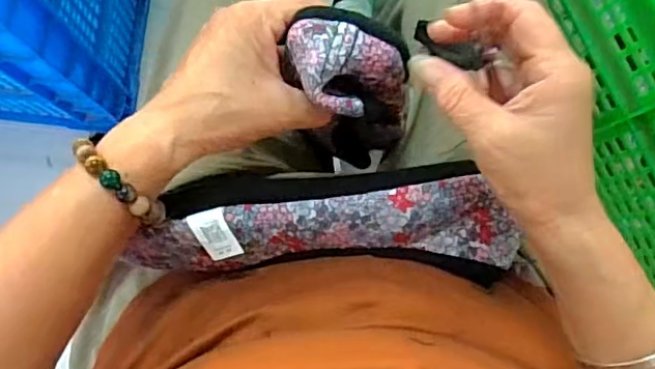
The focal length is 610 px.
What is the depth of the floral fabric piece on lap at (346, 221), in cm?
36.5
